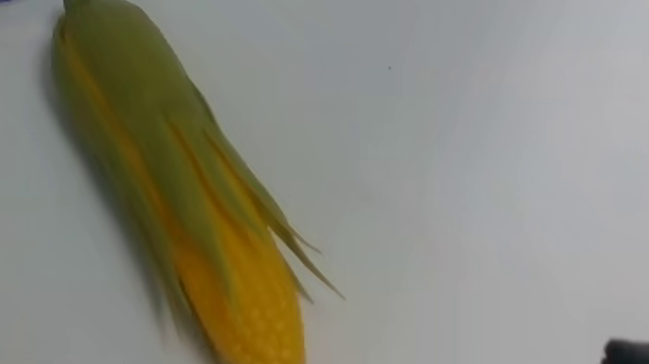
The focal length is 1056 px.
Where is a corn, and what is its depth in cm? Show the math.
Position in the image: (177, 187)
Endpoints: (132, 223), (233, 150)
Span in pixels = √((233 − 132)² + (223 − 150)²) = 125 px
True span ≈ 4.9 cm
Distance from the camera = focal length × true span ÷ span in pixels = 1056 × 4.9 ÷ 125 = 41.4 cm
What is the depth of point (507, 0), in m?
0.509
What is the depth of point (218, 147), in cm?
41.3
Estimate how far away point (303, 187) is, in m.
0.445
